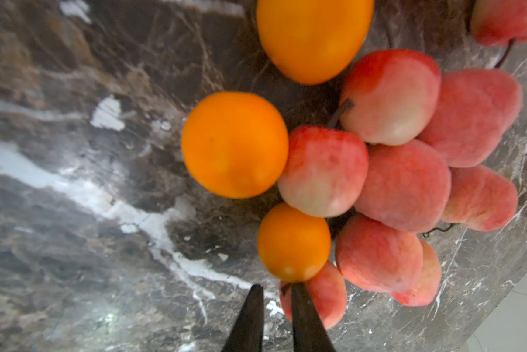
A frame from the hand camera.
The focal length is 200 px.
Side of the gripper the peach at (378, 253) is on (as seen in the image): right
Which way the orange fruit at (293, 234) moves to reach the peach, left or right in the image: right.
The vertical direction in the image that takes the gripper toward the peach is up.
